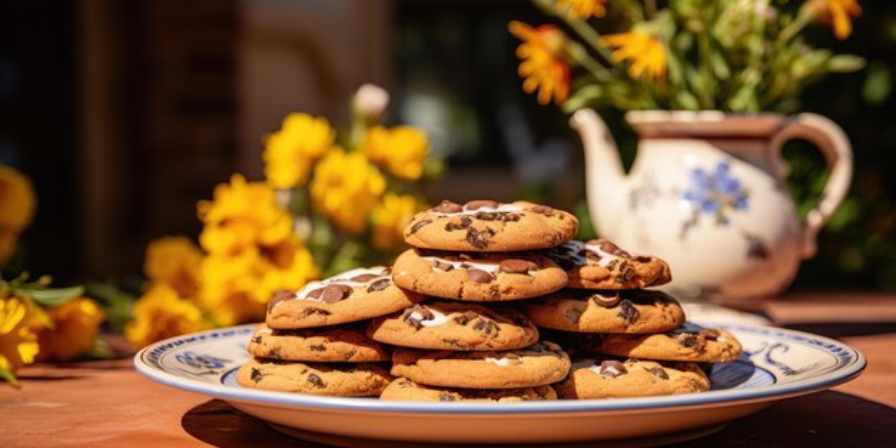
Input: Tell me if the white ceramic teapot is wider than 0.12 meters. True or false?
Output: true
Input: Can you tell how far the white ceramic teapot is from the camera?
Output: ~1.50 meters
